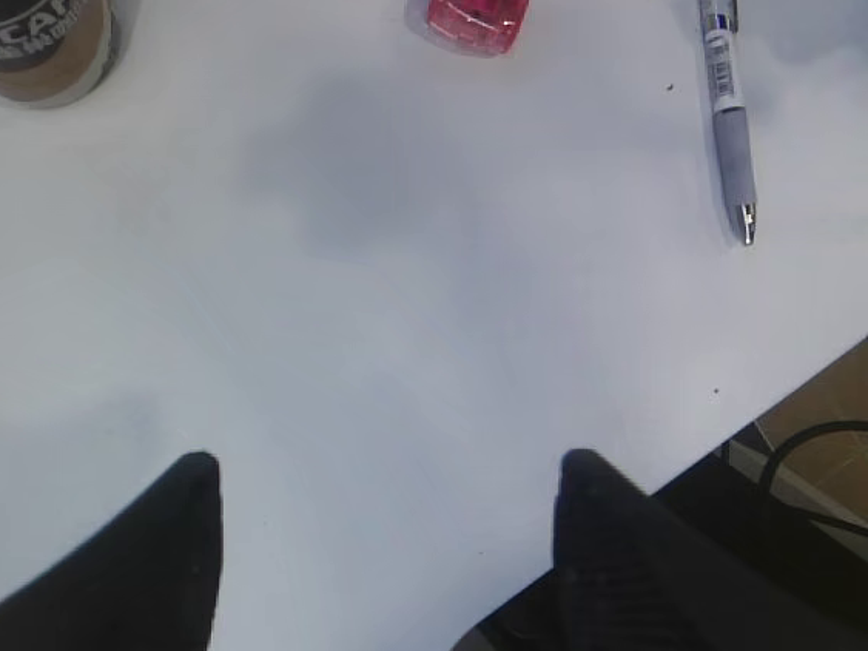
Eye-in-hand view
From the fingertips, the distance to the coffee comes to 19 centimetres.
